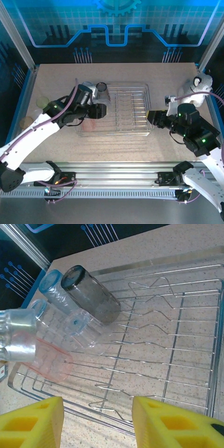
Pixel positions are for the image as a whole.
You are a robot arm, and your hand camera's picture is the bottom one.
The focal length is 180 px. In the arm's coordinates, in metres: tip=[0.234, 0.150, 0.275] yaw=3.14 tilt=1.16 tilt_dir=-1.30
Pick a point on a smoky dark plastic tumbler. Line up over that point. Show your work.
Smoky dark plastic tumbler: pixel (92, 294)
Where the gripper would land: (187, 446)
Gap right in the picture ~ -0.090 m
Gap up in the picture ~ 0.271 m
Picture right, in the arm's axes = (cos(yaw), sin(yaw)) = (cos(3.14), sin(3.14)) = (-1.000, 0.002)
Picture up, in the arm's axes = (-sin(yaw), cos(yaw)) = (-0.002, -1.000)
Move = gap right * picture right + gap up * picture up = -0.090 * (-1.000, 0.002) + 0.271 * (-0.002, -1.000) = (0.089, -0.271) m
Goal = tip + move = (0.234, 0.150) + (0.089, -0.271) = (0.323, -0.121) m
Distance to move = sqrt(0.089**2 + (-0.271)**2) = 0.285 m
Lined up before the move (within 0.02 m)? 0.285 >= 0.02, so no
